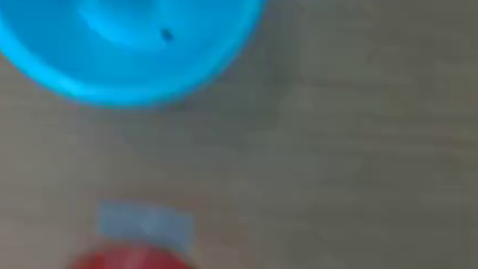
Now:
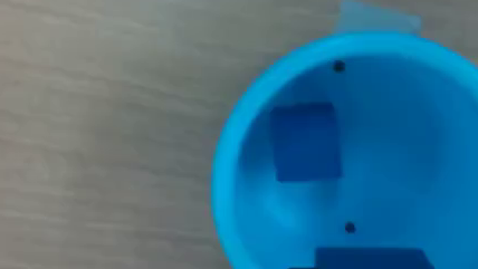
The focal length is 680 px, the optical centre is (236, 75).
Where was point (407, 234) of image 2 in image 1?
[214, 34]
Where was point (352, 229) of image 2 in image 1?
[168, 36]
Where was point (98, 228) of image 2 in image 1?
out of view
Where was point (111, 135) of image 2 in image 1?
out of view
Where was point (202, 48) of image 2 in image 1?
out of view
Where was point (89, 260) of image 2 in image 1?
out of view
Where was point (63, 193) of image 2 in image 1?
out of view
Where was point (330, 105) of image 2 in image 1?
out of view
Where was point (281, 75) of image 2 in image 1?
out of view
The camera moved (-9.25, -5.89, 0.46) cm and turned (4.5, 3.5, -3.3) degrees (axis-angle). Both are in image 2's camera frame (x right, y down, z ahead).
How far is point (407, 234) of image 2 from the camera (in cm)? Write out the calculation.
Match in image 1: (214, 34)
Lens distortion: small
Corrected for the turn = (214, 34) rotated by (-4.5, -3.5, 3.3) degrees = (173, 85)
Parallax in x = 173 - 407 = -234 px
Pixels from centre = 173 - 236 = -63 px
Depth = (focal length × move right - pixels from centre × move ahead) / parallax = (680 × (-9.25) - (-63) × 0.46) / (-234) = (-6290 - (-28.98)) / (-234) = -6261.02 / (-234) = 26.8 cm
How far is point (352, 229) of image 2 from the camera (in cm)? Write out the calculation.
Match in image 1: (168, 36)
Lens distortion: small
Corrected for the turn = (168, 36) rotated by (-4.5, -3.5, 3.3) degrees = (127, 84)
Parallax in x = 127 - 352 = -225 px
Pixels from centre = 127 - 236 = -109 px
Depth = (focal length × move right - pixels from centre × move ahead) / parallax = (680 × (-9.25) - (-109) × 0.46) / (-225) = (-6290 - (-50.14)) / (-225) = -6239.86 / (-225) = 27.7 cm
